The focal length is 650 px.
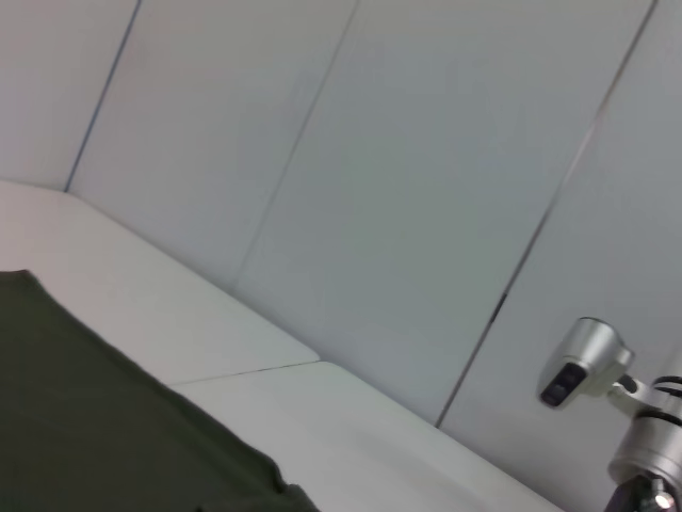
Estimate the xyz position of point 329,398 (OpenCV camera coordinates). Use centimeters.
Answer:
(-0.5, 17.1, 80.3)

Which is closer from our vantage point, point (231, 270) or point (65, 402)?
point (65, 402)

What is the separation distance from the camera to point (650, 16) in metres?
0.794

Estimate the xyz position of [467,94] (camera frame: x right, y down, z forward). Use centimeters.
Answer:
(18.1, -22.6, 88.8)

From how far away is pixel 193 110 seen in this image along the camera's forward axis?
1.087 metres

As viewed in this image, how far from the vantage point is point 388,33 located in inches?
37.12

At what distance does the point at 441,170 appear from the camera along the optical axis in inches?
35.42

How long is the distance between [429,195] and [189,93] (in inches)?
18.11

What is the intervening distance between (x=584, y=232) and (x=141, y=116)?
749mm

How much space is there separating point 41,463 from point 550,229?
0.641m

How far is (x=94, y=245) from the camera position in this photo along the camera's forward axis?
0.963m

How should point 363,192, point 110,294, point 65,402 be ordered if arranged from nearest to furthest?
1. point 65,402
2. point 110,294
3. point 363,192

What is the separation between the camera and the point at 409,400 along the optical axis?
2.982 feet

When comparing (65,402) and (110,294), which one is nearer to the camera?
(65,402)

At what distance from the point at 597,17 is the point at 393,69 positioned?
0.889 feet

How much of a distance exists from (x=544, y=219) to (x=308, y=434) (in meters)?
0.411

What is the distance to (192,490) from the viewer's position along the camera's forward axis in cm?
48.3

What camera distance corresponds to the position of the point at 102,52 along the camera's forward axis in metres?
1.118

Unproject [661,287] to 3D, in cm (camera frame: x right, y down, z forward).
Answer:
(38.8, 3.2, 77.9)

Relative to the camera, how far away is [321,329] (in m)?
0.975

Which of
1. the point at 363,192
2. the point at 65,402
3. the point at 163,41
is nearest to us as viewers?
the point at 65,402

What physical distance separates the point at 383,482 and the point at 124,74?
84.9 centimetres
